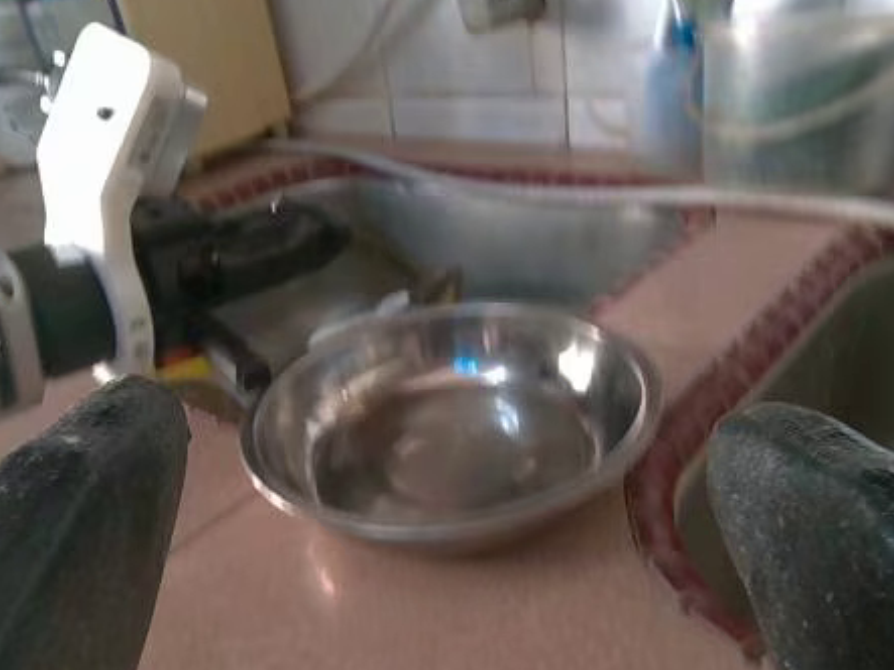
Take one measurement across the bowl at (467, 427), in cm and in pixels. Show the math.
True span ≈ 13.3 cm
Opposite edges: (245, 427), (652, 427)
Span in pixels = 652 − 245 = 407 px
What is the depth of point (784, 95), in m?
0.42
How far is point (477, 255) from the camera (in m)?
0.65
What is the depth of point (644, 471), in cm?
28.0
